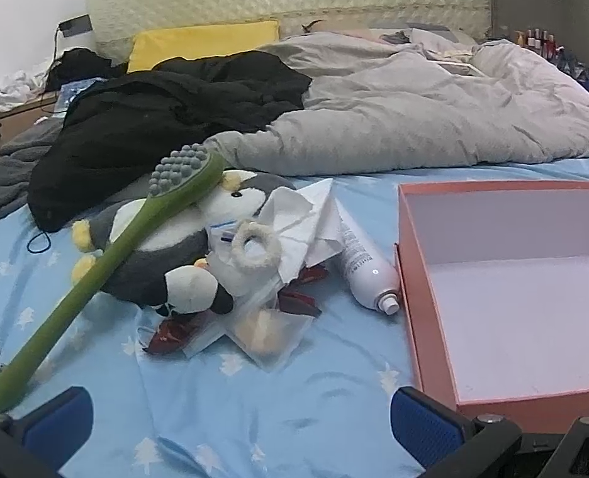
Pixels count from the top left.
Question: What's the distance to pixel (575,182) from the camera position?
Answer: 21.6 inches

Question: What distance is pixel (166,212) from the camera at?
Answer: 23.2 inches

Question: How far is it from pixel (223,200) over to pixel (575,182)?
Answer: 18.9 inches

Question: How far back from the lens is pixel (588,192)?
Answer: 21.4 inches

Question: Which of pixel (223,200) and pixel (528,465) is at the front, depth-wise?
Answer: Pixel (528,465)

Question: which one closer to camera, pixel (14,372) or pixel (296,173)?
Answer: Pixel (14,372)

